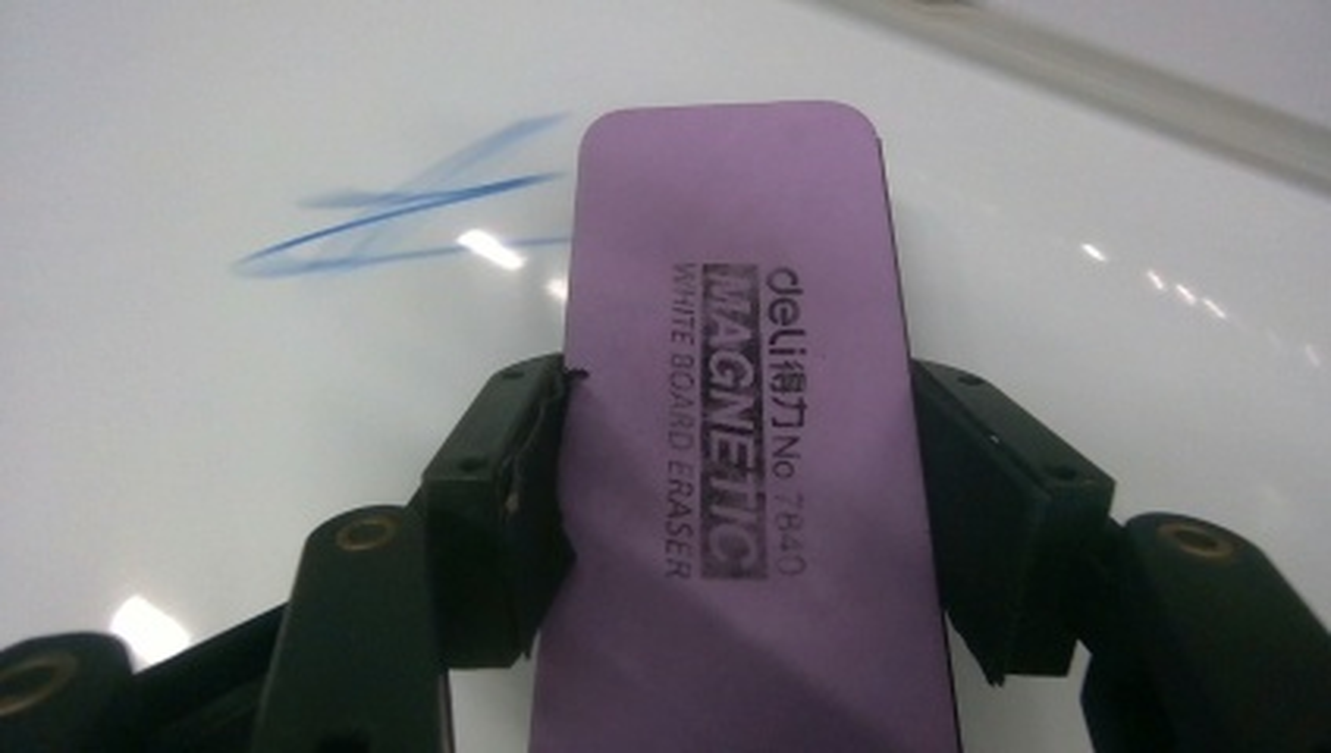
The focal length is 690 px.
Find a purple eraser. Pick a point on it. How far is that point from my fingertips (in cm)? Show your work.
Where the fingertips would meet: pixel (718, 415), depth ≈ 11.2 cm
Purple eraser: pixel (742, 635), depth ≈ 7.6 cm
Forward = object depth - fingertip depth = 7.6 - 11.2 = -3.6 cm
Right of the fingertips ≈ 0.0 cm
Down from the fingertips ≈ 2.2 cm
Total distance = √(forward² + right² + down²) = √((-3.6)² + 0.0² + 2.2²) = 4.2 cm
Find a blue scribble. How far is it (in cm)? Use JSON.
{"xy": [362, 243], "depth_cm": 14.2}
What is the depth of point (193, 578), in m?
0.12
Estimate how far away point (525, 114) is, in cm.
15.4
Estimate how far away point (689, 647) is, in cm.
7.6
